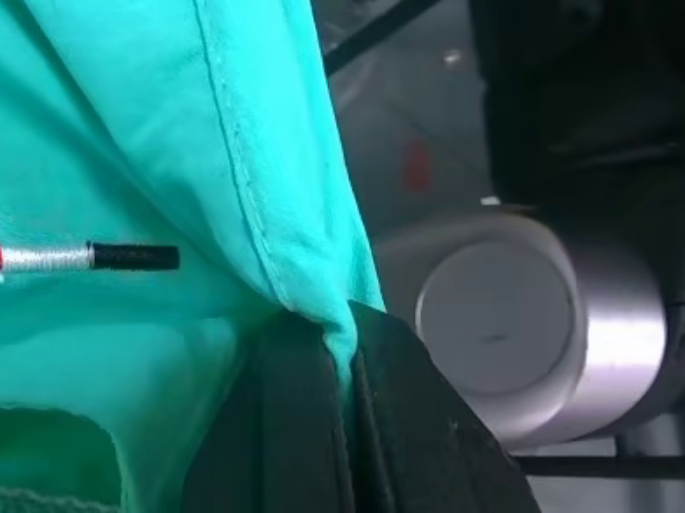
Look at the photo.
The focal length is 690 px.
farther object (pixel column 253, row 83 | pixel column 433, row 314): Pixel column 433, row 314.
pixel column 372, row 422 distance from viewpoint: 71 millimeters.
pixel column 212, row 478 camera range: 64 millimeters.
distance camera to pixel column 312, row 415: 70 millimeters.
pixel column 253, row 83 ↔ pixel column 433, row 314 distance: 222 millimeters.
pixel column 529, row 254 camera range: 264 millimeters.
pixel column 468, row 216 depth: 290 millimeters.
